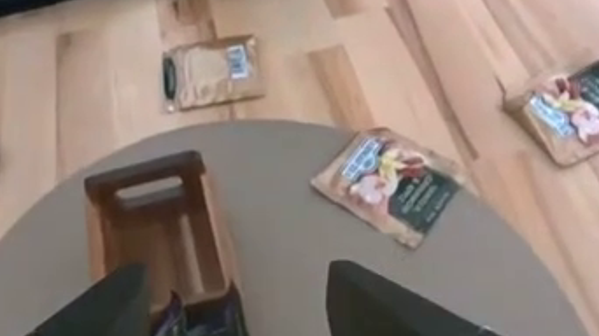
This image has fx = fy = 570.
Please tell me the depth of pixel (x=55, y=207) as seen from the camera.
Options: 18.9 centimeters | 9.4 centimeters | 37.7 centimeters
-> 37.7 centimeters
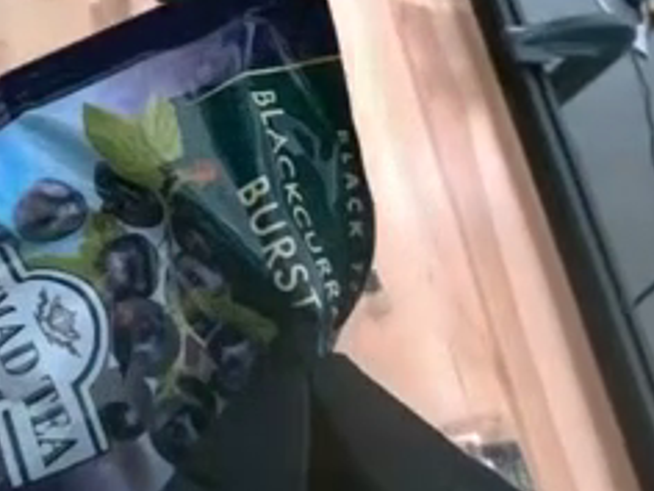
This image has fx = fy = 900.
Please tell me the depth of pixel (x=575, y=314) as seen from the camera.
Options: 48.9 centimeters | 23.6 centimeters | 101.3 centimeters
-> 48.9 centimeters
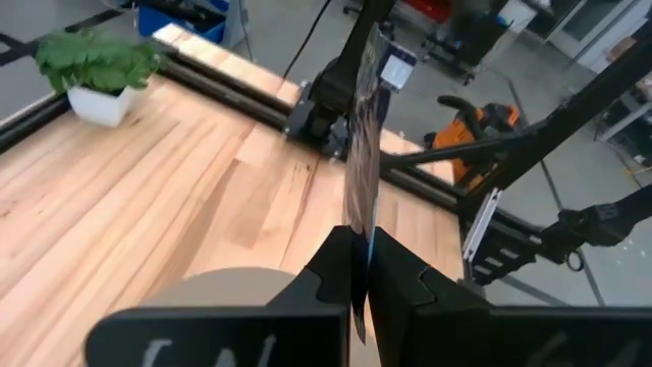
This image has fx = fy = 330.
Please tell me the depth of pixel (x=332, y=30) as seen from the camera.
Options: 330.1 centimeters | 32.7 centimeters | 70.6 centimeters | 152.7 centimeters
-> 330.1 centimeters
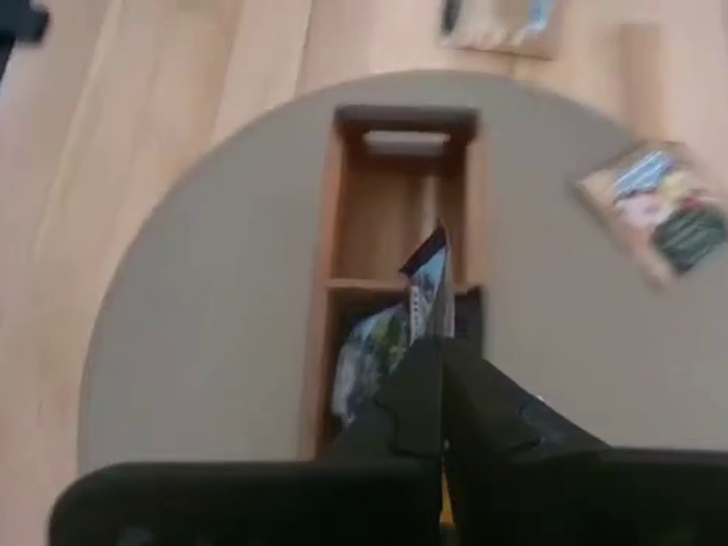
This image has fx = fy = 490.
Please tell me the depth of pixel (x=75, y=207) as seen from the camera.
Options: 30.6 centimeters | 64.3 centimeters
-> 30.6 centimeters
